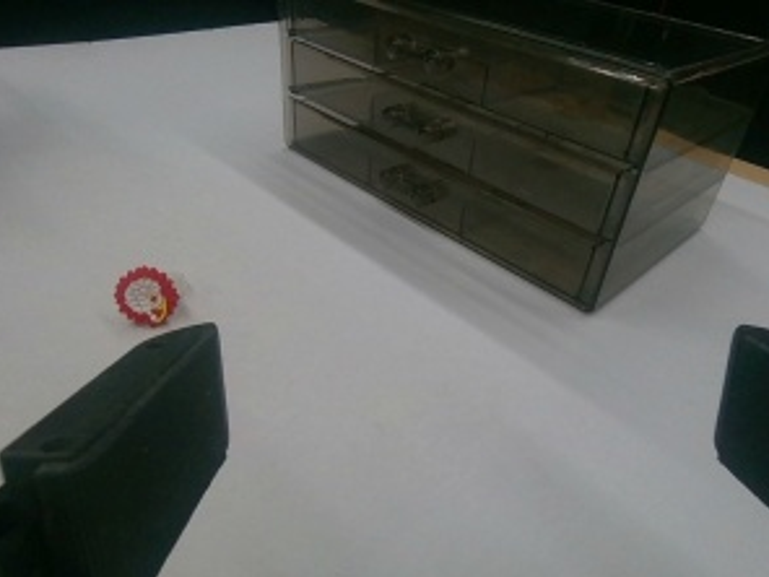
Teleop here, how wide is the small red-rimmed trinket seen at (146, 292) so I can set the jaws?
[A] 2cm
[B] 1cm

[A]

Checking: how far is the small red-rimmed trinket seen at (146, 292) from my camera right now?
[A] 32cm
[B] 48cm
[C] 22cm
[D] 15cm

[C]

